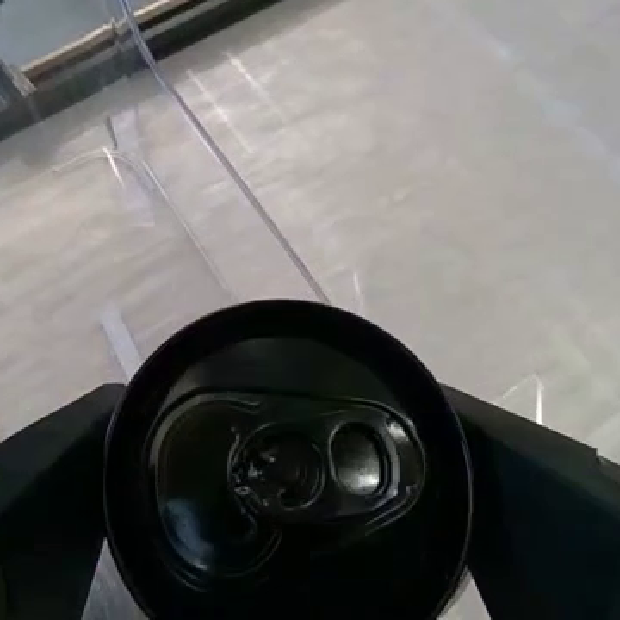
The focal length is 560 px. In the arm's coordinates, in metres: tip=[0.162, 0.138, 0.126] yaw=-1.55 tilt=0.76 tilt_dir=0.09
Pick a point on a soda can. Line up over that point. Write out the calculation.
Soda can: at (288, 455)
Spot straight below the gripper: (282, 412)
Error right in the image ≈ 0.001 m
Error up in the image ≈ -0.012 m
Image right, in the arm's axes = (cos(yaw), sin(yaw)) = (cos(-1.55), sin(-1.55)) = (0.021, -1.000)
Image up, in the arm's axes = (-sin(yaw), cos(yaw)) = (1.000, 0.021)
Move = error right × image right + error up × image up = 0.001 × (0.021, -1.000) + (-0.012) × (1.000, 0.021) = (-0.012, -0.001) m
Goal = tip + move = (0.162, 0.138) + (-0.012, -0.001) = (0.150, 0.137) m
Length of the move = √((-0.012)² + (-0.001)²) = 0.012 m
Already lined up (within 0.02 m)? 0.012 < 0.02, so yes
